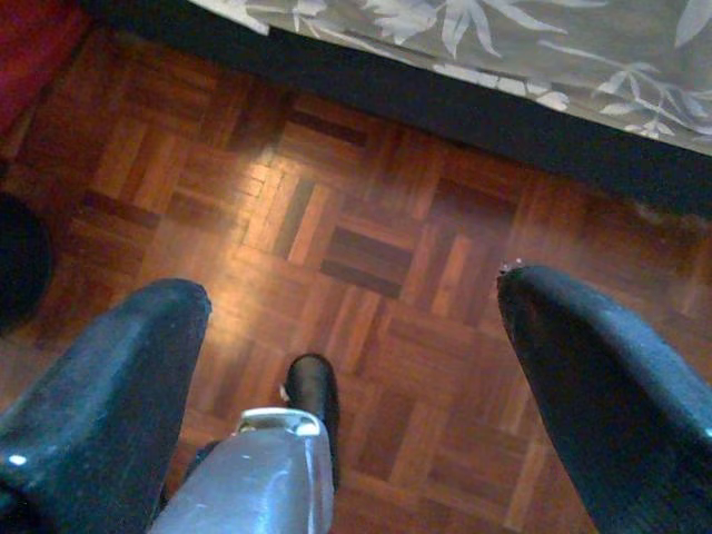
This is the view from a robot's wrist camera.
- please estimate depth for the point at (x=427, y=419)
Roughly is fine.
- 66 cm.
- quick check: the point at (x=532, y=297) or the point at (x=198, y=166) closer to cam?
- The point at (x=532, y=297).
- Please determine how far apart the point at (x=532, y=297) and the point at (x=388, y=398) are. Roughly is fine.
- 60 cm.
